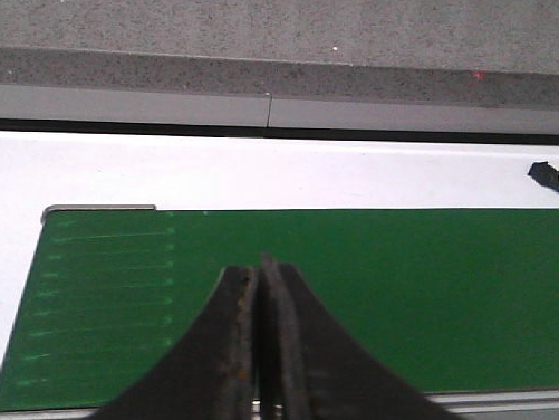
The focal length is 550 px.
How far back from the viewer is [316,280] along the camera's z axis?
14.54 inches

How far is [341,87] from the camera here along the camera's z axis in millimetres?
562

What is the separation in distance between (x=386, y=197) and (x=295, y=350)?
47.4 cm

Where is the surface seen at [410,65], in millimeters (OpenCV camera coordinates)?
(131, -146, 551)

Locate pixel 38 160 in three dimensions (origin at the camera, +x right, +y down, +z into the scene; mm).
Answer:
(-237, -49, 529)

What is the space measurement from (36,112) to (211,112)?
18.1 cm

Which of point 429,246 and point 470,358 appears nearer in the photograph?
point 470,358

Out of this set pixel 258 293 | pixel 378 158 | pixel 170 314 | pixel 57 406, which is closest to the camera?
pixel 258 293

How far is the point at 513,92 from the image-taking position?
0.58 m

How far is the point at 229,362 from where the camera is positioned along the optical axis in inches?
3.13

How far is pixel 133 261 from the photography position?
1.194 feet

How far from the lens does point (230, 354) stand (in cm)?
8.2

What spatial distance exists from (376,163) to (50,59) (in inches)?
13.51

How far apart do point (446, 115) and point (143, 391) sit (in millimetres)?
588

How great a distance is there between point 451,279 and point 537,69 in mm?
307

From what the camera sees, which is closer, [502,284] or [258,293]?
[258,293]

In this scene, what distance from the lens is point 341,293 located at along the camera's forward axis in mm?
364

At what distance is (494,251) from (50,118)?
0.44m

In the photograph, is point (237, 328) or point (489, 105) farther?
point (489, 105)

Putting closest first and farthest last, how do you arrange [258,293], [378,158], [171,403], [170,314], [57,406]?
[171,403] → [258,293] → [57,406] → [170,314] → [378,158]

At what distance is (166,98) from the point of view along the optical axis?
0.56 m

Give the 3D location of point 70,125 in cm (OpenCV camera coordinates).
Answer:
(-22.2, -8.9, 57.1)

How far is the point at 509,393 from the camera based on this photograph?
32.7cm
